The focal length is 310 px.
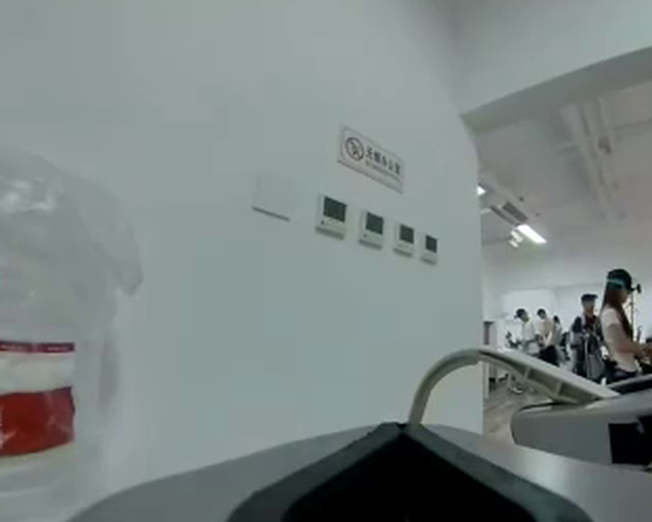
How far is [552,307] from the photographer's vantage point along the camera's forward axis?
3.749 m

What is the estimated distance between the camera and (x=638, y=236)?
3.241 m

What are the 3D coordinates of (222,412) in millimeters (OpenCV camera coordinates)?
(-197, 274, 552)

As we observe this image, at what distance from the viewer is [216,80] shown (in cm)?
62.7

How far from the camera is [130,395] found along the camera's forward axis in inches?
18.43

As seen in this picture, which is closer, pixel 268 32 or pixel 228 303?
pixel 228 303

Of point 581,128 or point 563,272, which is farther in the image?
point 563,272

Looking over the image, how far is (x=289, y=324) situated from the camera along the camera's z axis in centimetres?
66.4

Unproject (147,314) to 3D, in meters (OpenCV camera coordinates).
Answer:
(-0.299, 0.086, 0.508)

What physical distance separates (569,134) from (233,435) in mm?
3974

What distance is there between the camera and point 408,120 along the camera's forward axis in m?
1.024

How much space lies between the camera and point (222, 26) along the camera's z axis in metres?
0.641

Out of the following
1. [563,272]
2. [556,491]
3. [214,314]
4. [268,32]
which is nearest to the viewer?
[556,491]

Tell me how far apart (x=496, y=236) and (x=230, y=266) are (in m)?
4.123

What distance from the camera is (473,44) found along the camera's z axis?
128.4 centimetres

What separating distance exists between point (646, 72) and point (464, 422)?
1.550 m

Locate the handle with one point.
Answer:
(427, 381)

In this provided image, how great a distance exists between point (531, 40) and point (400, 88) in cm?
70.0
